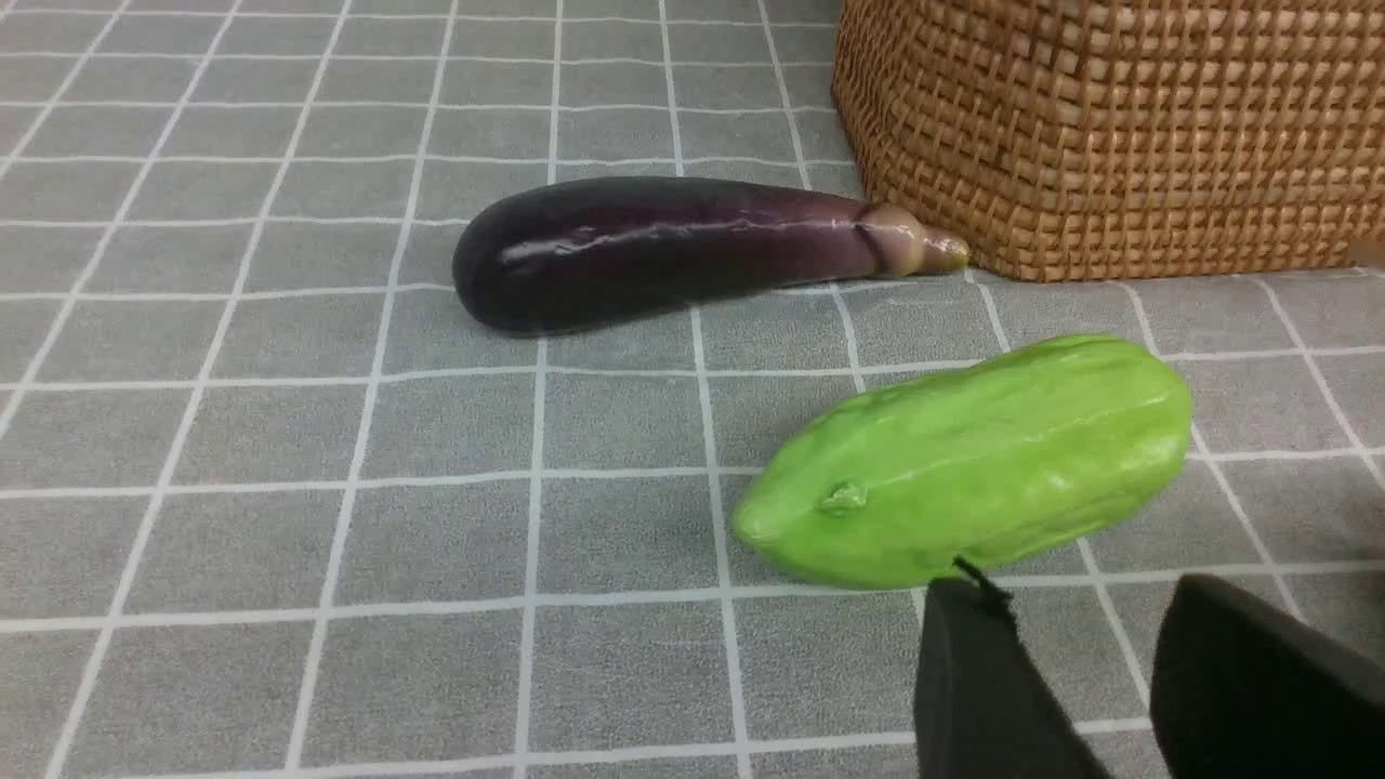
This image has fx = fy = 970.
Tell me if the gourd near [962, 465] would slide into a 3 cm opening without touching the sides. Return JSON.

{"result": false}

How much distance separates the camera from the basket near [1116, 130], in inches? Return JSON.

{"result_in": 12}

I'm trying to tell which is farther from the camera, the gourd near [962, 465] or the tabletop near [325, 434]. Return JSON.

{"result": "tabletop"}

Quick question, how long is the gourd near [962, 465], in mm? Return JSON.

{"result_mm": 116}

